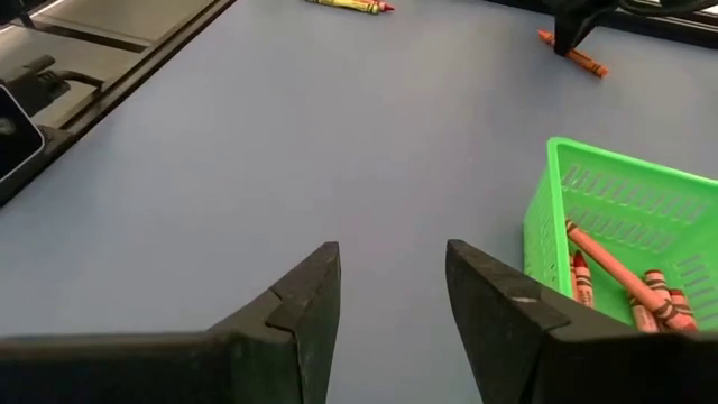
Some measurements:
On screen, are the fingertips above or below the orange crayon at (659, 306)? above
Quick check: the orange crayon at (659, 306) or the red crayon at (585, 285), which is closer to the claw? the red crayon
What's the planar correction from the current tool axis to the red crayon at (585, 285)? right by 111 mm; down by 55 mm
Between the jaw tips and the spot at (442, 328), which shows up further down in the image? the spot at (442, 328)
